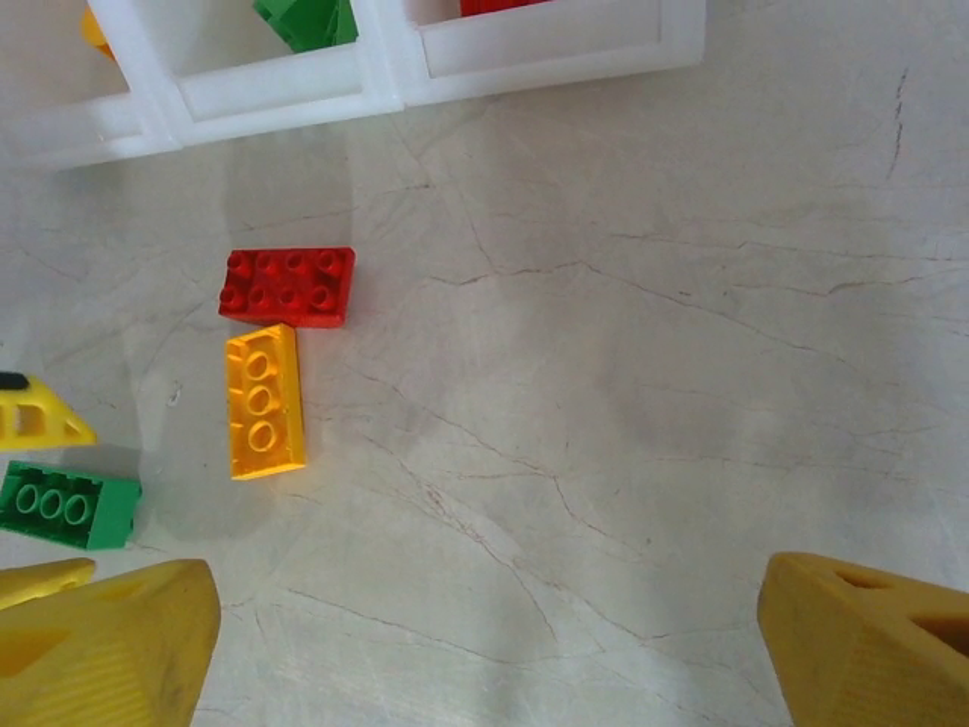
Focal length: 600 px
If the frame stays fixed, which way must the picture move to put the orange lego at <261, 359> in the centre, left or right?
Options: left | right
right

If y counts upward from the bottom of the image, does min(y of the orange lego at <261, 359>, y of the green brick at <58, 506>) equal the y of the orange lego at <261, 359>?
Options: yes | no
no

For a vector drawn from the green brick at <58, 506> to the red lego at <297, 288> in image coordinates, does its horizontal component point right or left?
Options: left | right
right

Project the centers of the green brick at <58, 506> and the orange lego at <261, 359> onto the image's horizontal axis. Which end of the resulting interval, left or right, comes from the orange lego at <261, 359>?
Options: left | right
right

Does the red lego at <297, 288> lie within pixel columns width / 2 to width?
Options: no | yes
no

